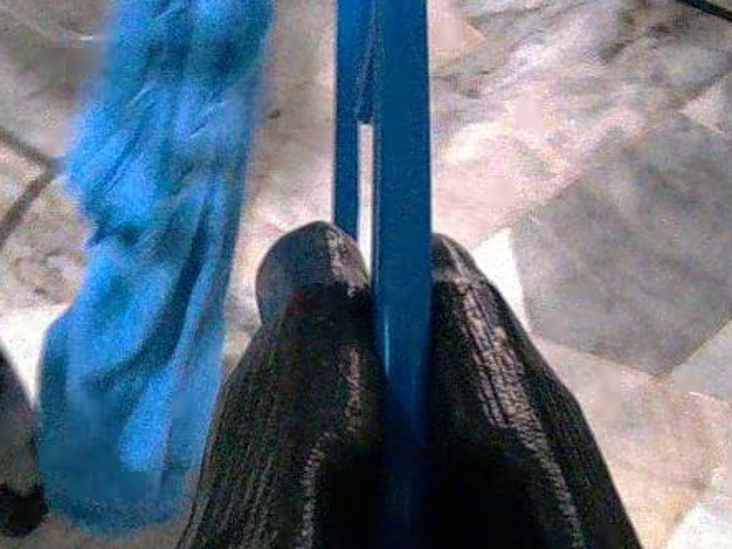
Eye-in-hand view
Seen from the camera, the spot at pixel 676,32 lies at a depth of 117.5 centimeters.
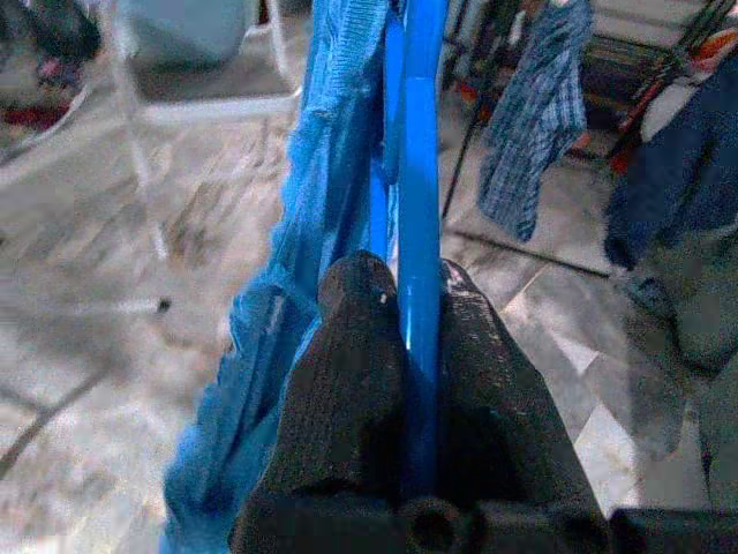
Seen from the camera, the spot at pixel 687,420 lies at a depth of 101.8 centimeters.
